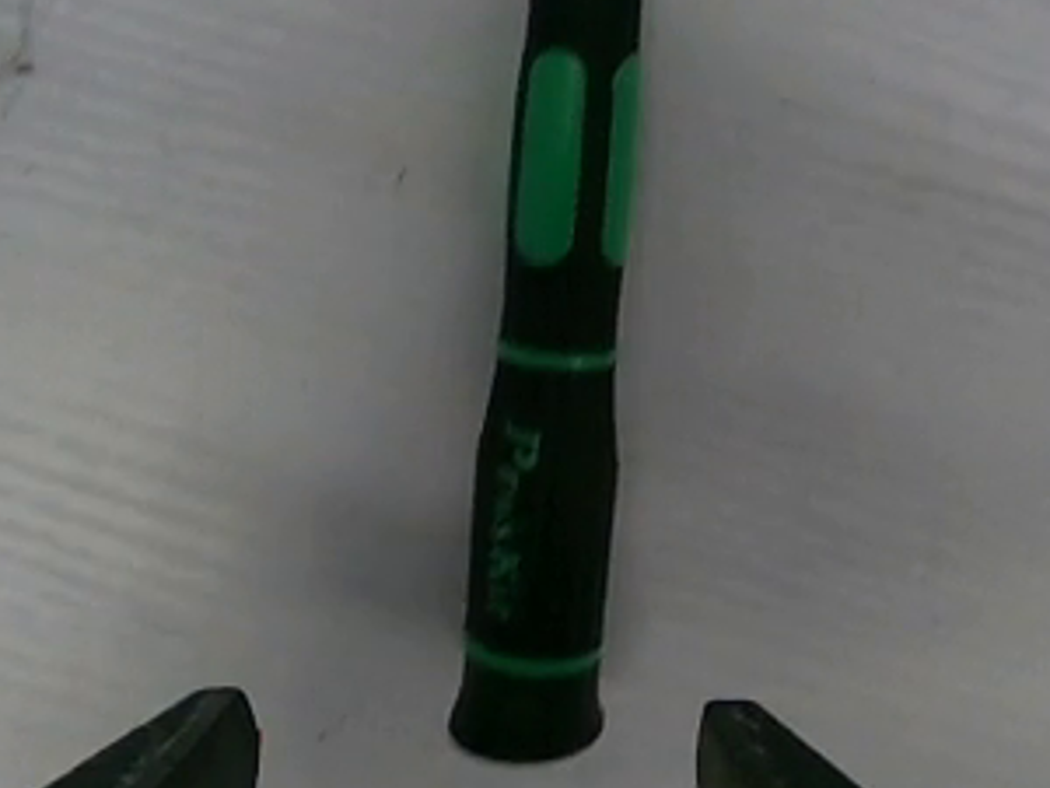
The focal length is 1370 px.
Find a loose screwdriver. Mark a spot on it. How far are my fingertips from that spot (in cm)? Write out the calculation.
Where the fingertips would meet: pixel (474, 725), depth ≈ 14.9 cm
Loose screwdriver: pixel (558, 376), depth ≈ 14.3 cm
Ahead = object depth - fingertip depth = 14.3 - 14.9 = -0.6 cm
Right of the fingertips ≈ 0.9 cm
Down from the fingertips ≈ -3.7 cm
Distance = sqrt(ahead^2 + right^2 + down^2) = sqrt((-0.6)^2 + 0.9^2 + (-3.7)^2) = 3.9 cm
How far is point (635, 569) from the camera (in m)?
0.17
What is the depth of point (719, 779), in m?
0.14
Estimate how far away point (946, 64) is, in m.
0.14
